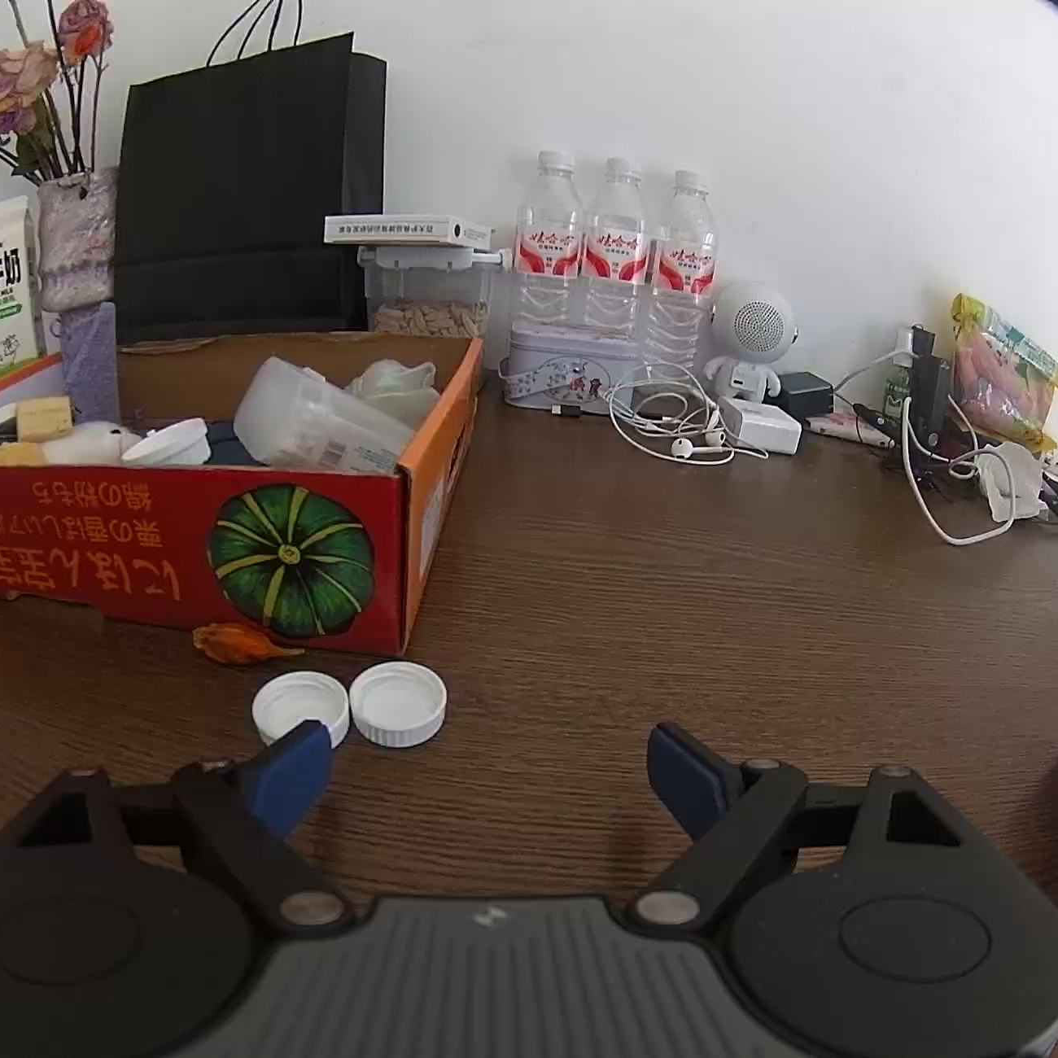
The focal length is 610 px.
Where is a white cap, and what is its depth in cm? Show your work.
Location: (399, 699)
Opposite edges: (351, 704), (445, 704)
Size in the image = 445 - 351 = 94 px
Physical size ~ 2.9 cm
Distance = focal length * physical size / size in the image = 610 * 2.9 / 94 = 18.8 cm
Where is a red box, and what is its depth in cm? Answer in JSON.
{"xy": [136, 545], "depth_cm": 18.9}
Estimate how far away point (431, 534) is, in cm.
23.8
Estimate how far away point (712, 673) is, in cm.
21.7
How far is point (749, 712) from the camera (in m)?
0.201
